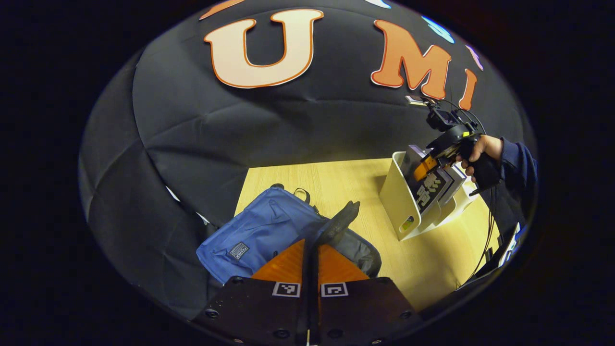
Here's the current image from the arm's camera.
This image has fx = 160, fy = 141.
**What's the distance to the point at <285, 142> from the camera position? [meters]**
0.556 meters

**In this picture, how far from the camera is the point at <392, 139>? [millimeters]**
569 millimeters

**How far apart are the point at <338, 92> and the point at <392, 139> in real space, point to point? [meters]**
0.348 meters

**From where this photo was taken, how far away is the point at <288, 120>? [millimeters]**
470 millimeters

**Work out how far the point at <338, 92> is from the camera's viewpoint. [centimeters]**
38.5 centimeters

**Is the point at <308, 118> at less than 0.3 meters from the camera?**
nope

